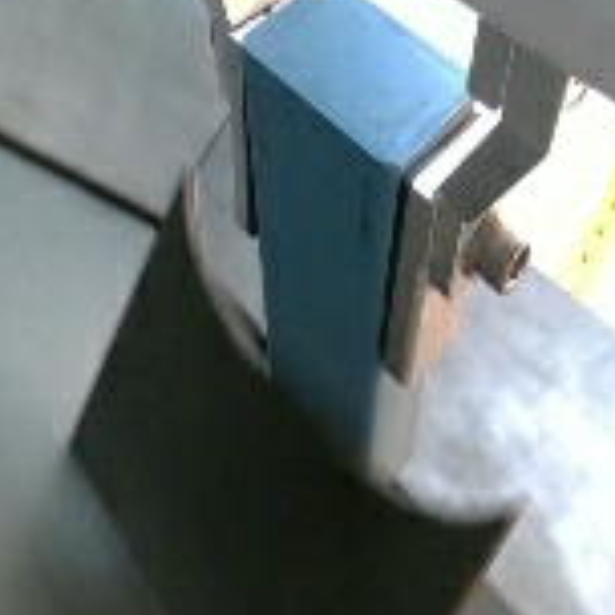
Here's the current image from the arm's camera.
3D distance between the bar located at (321, 240) and pixel (147, 103): 420 millimetres
the bar located at (321, 240) range from camera: 135 millimetres
farther item, pixel (414, 519) vs pixel (147, 103): pixel (147, 103)
camera-to-pixel (163, 471) distance: 178 millimetres
